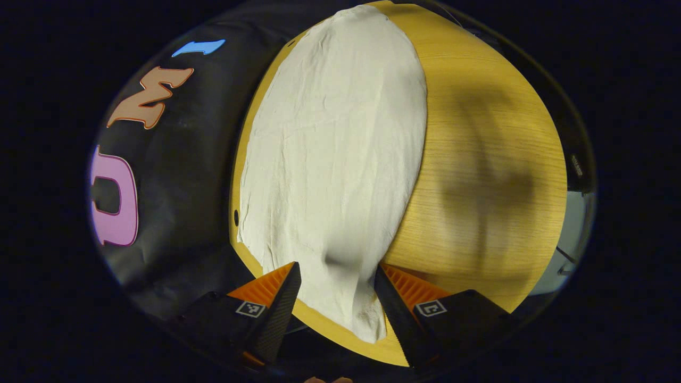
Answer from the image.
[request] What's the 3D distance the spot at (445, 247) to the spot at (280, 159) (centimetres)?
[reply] 24.2 centimetres
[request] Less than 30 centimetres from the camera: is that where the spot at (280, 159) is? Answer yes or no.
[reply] Yes
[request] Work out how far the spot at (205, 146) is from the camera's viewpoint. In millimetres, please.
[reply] 408 millimetres
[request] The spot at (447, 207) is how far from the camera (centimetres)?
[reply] 10.0 centimetres
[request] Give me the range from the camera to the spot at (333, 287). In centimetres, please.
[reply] 16.0 centimetres
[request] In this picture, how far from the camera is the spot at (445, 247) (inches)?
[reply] 3.9 inches
